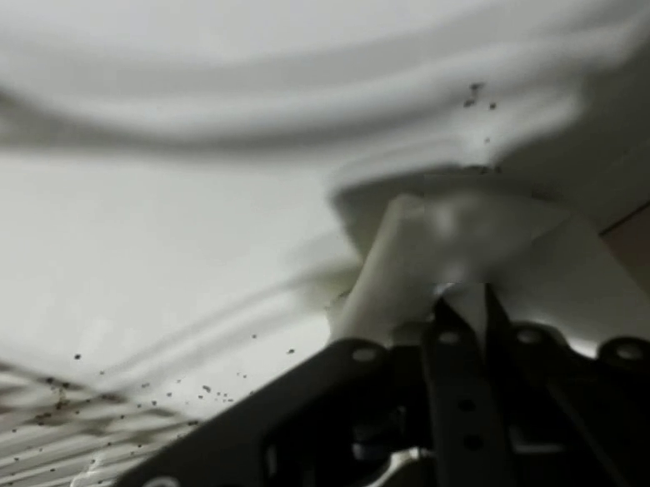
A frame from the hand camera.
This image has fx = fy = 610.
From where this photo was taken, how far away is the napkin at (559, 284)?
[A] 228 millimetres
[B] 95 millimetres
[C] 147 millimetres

C

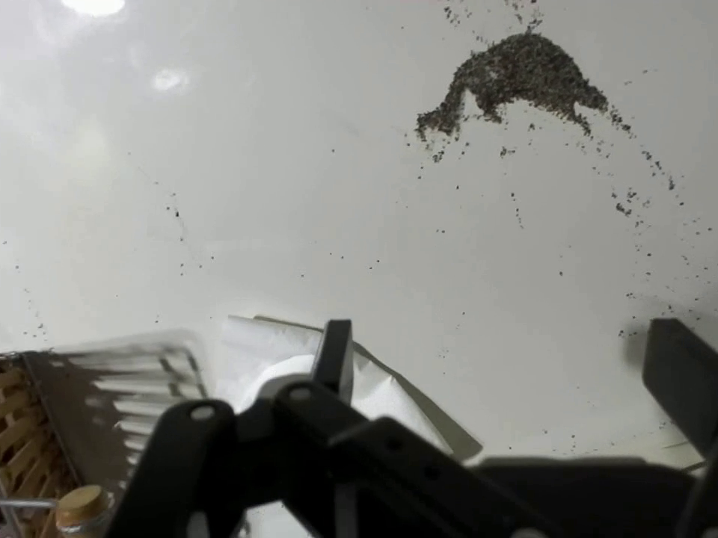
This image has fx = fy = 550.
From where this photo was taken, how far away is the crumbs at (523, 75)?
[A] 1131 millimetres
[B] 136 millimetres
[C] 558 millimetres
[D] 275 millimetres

D

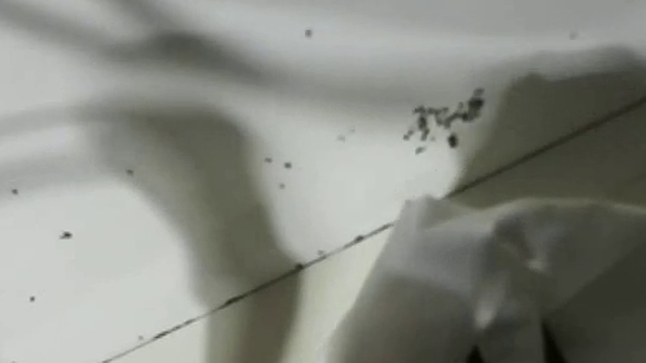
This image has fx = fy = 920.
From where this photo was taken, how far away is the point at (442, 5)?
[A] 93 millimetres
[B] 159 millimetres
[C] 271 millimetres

B

